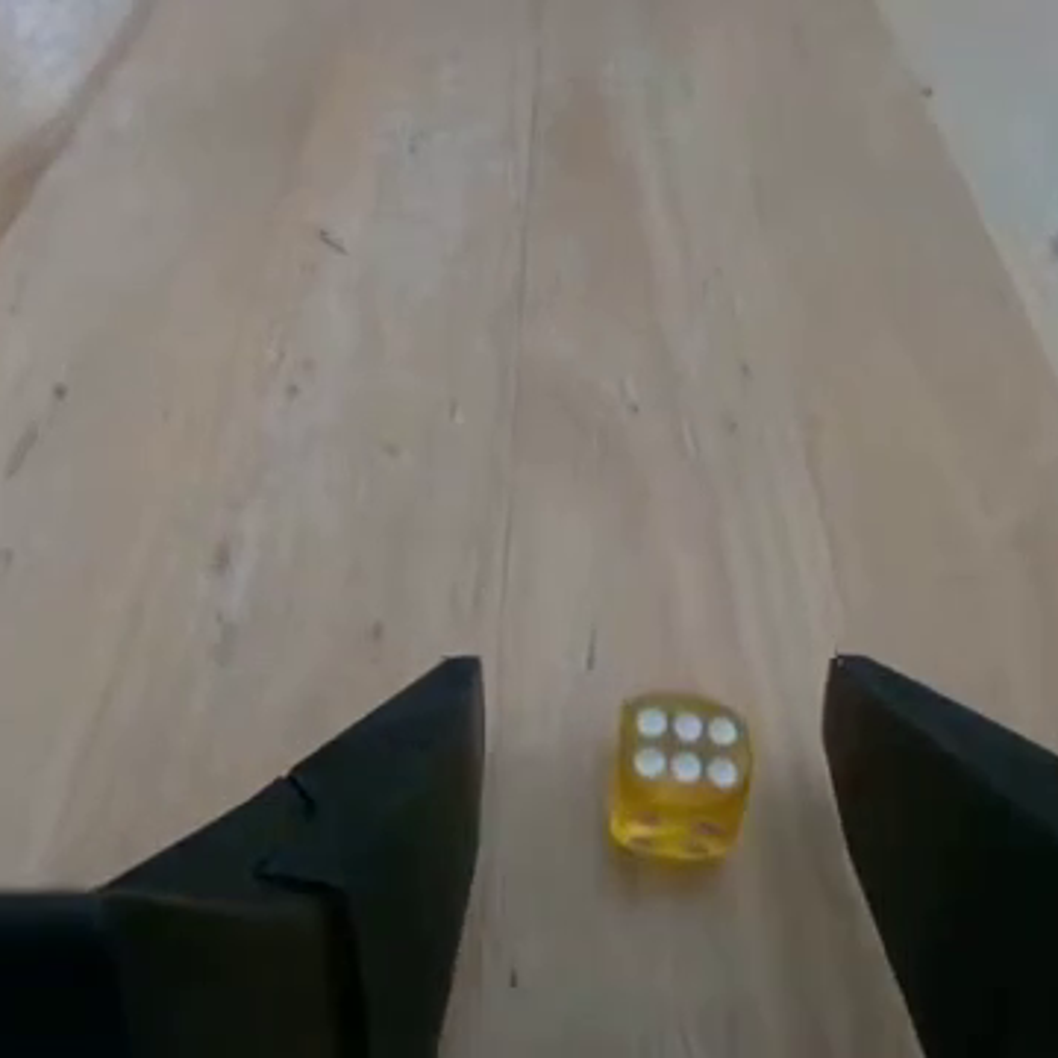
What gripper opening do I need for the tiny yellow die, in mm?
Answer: 15
